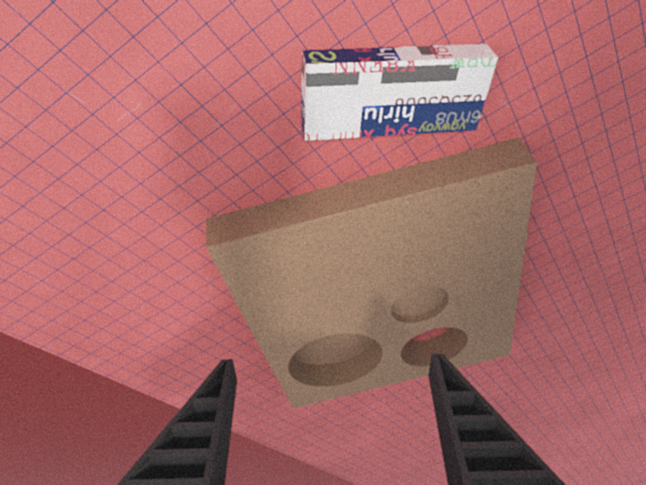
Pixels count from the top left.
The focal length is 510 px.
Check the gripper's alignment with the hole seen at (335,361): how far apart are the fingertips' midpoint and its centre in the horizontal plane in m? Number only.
0.128
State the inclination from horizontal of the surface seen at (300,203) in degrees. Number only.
90
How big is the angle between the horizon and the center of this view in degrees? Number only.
44
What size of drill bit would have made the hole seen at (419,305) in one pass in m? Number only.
0.031
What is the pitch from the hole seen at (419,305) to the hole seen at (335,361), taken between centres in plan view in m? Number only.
0.061
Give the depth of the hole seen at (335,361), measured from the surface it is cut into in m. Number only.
0.015
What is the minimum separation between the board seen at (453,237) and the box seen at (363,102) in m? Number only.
0.018
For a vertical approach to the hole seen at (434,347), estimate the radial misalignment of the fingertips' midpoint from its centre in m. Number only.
0.147
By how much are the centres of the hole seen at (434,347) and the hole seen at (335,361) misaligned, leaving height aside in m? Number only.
0.058
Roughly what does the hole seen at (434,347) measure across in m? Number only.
0.040
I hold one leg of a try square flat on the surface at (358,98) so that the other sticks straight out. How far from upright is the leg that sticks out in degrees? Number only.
0
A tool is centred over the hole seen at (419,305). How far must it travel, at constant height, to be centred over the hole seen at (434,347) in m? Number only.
0.046
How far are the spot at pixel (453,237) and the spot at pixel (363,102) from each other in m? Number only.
0.082
